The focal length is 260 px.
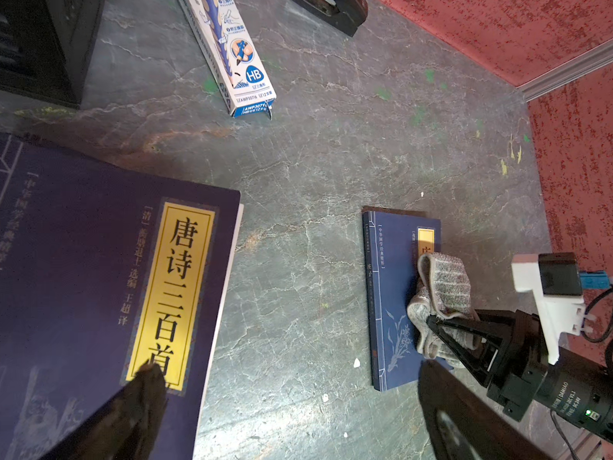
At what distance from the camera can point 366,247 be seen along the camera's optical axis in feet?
1.017

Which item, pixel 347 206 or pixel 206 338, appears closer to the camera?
pixel 206 338

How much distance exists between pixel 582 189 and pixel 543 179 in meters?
0.074

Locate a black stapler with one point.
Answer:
[334,12]

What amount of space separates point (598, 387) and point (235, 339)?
12.82 inches

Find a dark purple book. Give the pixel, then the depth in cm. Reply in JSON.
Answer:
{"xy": [66, 278], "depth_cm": 12.7}

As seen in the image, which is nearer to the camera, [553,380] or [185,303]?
[185,303]

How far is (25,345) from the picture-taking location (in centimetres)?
11.8

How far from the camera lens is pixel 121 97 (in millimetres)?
197

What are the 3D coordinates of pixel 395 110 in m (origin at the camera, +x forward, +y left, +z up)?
(0.385, -0.128, 0.163)

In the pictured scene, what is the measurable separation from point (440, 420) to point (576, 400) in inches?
10.76

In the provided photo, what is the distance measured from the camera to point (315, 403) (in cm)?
25.2

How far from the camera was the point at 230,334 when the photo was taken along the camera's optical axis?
0.716 feet

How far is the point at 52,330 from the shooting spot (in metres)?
0.123

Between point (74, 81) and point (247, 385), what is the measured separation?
248mm

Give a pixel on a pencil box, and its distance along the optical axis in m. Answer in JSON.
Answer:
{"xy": [242, 68], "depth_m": 0.243}

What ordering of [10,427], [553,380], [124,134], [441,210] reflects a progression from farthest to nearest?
[441,210] → [553,380] → [124,134] → [10,427]

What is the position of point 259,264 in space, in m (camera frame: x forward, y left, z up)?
(0.241, 0.044, -0.030)

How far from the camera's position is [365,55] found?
1.208ft

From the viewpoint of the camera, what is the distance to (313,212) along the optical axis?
282mm
